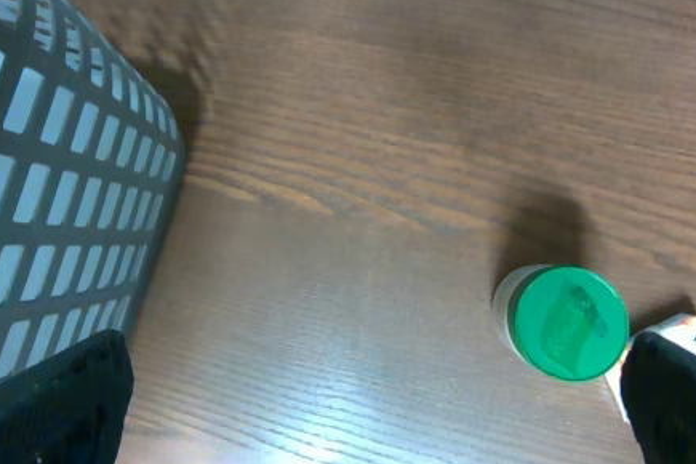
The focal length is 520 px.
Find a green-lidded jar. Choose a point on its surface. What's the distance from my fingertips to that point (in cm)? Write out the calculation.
Where the fingertips would meet: pixel (367, 362), depth: about 9.5 cm
Green-lidded jar: pixel (557, 306), depth: about 30.3 cm
Forward = object depth - fingertip depth = 30.3 - 9.5 = 20.8 cm
Right of the fingertips: about 10.9 cm
Down from the fingertips: about 4.1 cm
Distance = sqrt(forward^2 + right^2 + down^2) = sqrt(20.8^2 + 10.9^2 + 4.1^2) = 23.8 cm
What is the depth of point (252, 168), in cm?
41.5
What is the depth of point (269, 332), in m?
0.394
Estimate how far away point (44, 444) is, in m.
0.075
